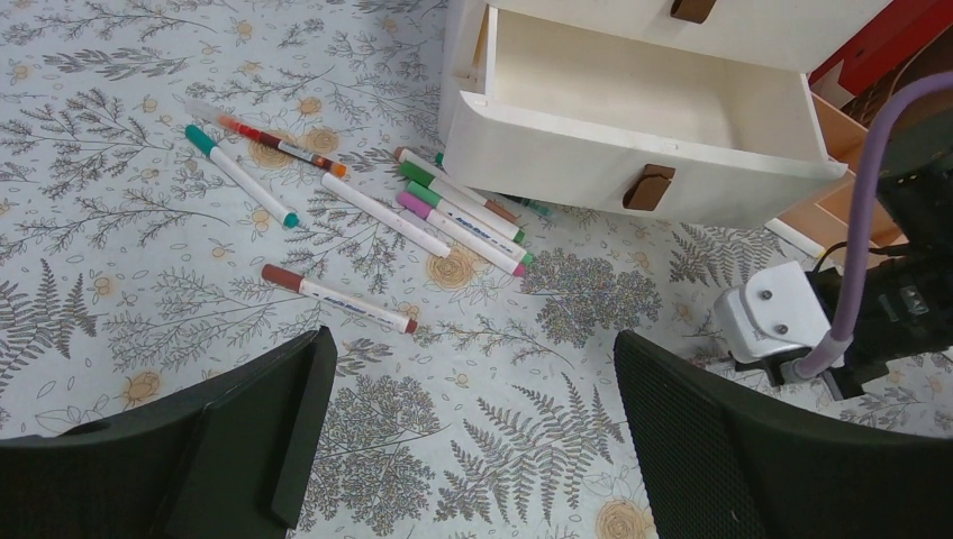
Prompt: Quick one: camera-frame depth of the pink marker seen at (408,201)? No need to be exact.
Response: 41 cm.

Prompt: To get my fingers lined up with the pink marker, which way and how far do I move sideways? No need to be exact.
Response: Left: 6 cm.

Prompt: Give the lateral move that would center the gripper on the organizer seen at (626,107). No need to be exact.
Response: Right: 12 cm.

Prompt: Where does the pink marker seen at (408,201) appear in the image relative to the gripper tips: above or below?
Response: Above.

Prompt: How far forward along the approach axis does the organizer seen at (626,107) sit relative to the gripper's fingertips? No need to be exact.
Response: 28 cm.

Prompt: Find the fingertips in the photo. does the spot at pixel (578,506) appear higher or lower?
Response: Lower.

